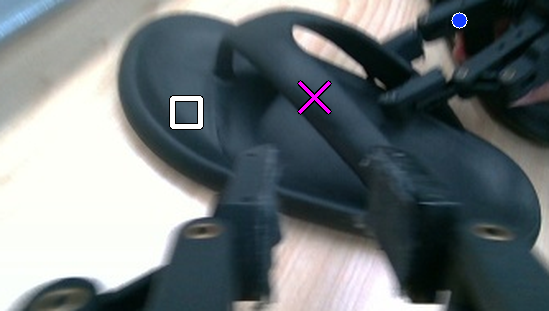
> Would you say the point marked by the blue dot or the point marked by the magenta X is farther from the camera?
Ranking the point marked by the blue dot and the point marked by the magenta X by depth, the farther comes out as the point marked by the blue dot.
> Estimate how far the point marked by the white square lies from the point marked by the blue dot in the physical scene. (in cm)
The real-world distance between the point marked by the blue dot and the point marked by the white square is approximately 17.4 cm.
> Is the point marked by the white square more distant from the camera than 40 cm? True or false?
false
